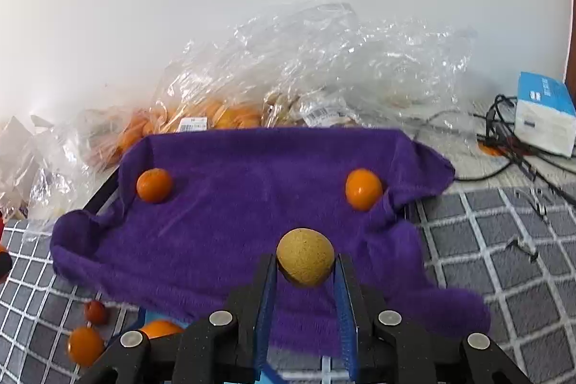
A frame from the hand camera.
How wide does the hand have to open to take the small tan round fruit? Tell me briefly. Best guess: 2.4 cm.
Of the two, the blue-white box and the small tan round fruit, which one is farther back? Tell me briefly. I'd go with the blue-white box.
Based on this photo, what's the distance between the small tan round fruit at (305, 256) and the blue-white box at (545, 113)? Tell me briefly. Just about 34.2 cm.
